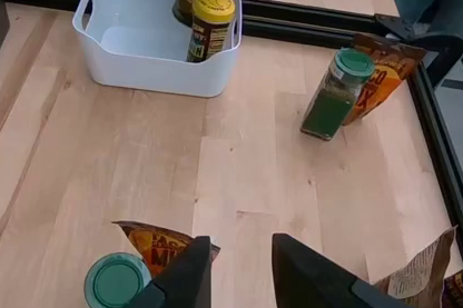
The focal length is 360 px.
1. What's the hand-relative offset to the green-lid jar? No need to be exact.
Left: 6 centimetres, then down: 9 centimetres, then forward: 10 centimetres.
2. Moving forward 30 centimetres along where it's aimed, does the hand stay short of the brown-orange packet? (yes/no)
No.
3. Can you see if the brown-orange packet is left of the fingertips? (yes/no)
Yes.
